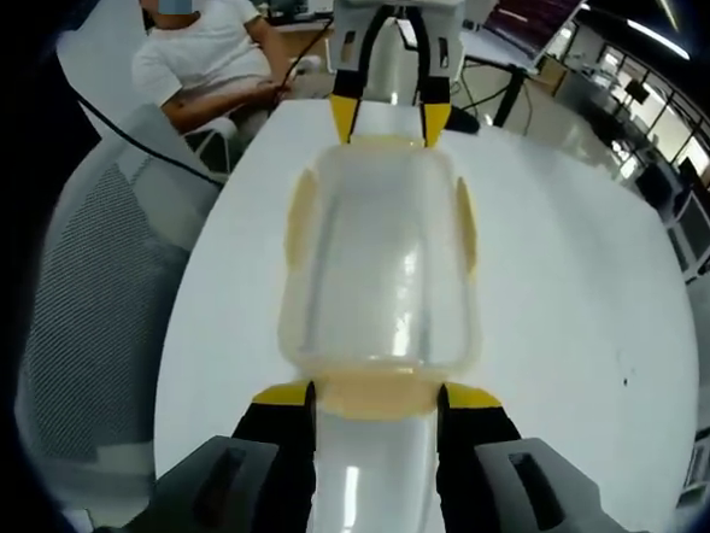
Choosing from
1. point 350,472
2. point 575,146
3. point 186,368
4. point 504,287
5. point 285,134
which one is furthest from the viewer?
point 575,146

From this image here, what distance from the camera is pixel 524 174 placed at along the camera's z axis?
0.335 meters

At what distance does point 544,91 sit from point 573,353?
5.010 m

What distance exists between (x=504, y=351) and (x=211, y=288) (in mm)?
301

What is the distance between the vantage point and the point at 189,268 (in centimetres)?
24.7

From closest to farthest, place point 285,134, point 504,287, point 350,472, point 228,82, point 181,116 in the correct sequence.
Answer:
1. point 350,472
2. point 504,287
3. point 285,134
4. point 181,116
5. point 228,82

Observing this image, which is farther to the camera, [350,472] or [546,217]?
[546,217]

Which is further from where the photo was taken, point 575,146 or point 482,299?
point 575,146

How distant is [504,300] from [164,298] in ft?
1.303

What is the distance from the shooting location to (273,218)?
0.277m

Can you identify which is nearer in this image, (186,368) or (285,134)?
(186,368)

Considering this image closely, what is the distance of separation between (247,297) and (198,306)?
0.059 meters

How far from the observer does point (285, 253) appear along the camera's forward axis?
0.255 m

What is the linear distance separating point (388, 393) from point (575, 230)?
0.389 m

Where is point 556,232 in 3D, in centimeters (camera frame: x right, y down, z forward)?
(28.7, -5.2, 28.1)

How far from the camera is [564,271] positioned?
0.250 m

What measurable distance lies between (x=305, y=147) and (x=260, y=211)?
12.8 cm

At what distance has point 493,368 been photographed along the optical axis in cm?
20.0

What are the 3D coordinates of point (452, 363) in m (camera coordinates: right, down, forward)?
(0.082, 0.083, 0.195)

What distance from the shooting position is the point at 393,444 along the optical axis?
0.565 ft

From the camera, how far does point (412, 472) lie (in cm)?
15.9

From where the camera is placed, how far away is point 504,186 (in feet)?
1.035

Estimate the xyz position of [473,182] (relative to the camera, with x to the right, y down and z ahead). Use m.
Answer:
(0.161, -0.117, 0.313)
